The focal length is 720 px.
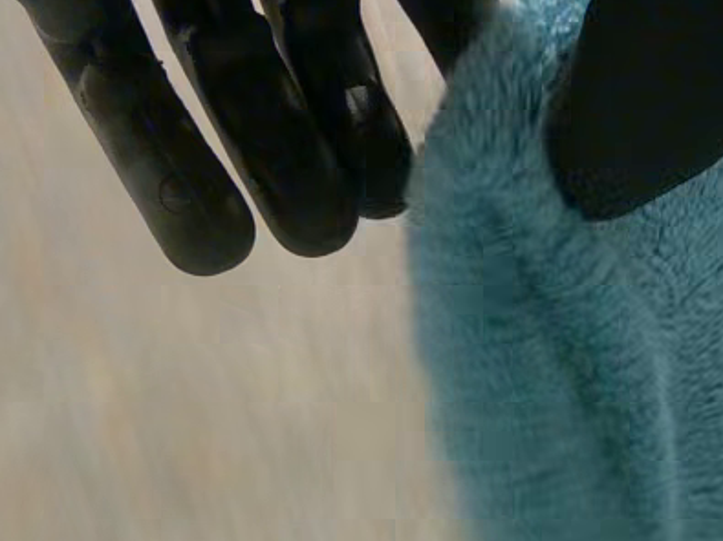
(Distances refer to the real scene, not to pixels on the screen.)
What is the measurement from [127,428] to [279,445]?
0.396ft

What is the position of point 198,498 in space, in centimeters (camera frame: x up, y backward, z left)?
(-17.9, -57.3, 12.8)

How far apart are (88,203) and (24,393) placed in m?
0.17

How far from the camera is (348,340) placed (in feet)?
2.02

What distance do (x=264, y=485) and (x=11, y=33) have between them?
0.46 metres

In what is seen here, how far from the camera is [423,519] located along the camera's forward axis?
585mm

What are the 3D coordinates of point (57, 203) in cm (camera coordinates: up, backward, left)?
(5.7, -62.3, 25.8)

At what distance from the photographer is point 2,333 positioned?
59.2cm

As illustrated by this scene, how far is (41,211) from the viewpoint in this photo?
62.0 cm

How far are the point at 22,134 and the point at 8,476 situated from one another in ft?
0.94

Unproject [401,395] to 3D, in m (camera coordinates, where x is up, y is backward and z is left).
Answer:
(-0.106, -0.610, -0.035)

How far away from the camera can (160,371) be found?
595mm

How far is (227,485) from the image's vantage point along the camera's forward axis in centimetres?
57.7

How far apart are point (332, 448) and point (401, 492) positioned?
0.07m

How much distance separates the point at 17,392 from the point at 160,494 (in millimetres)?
140

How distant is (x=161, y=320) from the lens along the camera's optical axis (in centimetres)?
60.6

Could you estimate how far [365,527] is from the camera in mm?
578

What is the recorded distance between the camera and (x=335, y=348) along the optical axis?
613 millimetres
